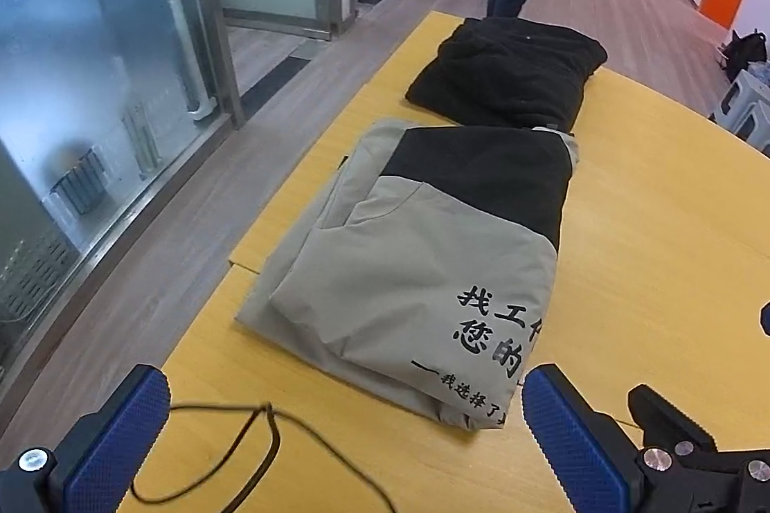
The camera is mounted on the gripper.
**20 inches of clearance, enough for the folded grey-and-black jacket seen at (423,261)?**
yes

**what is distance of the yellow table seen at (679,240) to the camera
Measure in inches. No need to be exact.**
roughly 21 inches

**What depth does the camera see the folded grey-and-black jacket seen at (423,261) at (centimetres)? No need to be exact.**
roughly 44 centimetres

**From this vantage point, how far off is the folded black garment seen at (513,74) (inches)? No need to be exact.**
roughly 24 inches

